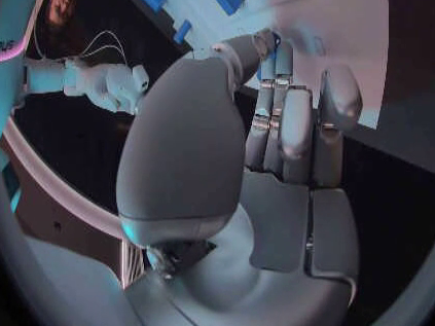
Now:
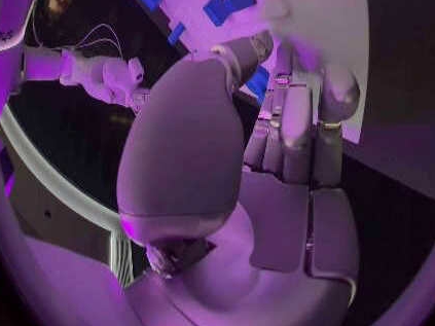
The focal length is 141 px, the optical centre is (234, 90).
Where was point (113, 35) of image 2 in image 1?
[116, 42]
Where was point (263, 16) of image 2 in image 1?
[279, 0]
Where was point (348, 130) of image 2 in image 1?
[363, 116]
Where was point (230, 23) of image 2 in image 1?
[244, 9]
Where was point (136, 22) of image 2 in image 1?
[138, 27]
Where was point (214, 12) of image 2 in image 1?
[227, 0]
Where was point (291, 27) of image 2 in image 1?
[309, 8]
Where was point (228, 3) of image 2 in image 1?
out of view
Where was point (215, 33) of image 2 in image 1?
[224, 25]
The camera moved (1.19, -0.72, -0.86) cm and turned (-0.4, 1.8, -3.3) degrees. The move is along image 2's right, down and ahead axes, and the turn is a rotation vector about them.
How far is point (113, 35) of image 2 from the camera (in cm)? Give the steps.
In image 1: (116, 42)
Lens distortion: too large to triangulate
Depth by eye: about 43.6 cm
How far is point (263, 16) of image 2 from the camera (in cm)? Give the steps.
In image 1: (279, 0)
Lens distortion: too large to triangulate
Depth by eye: about 10.6 cm
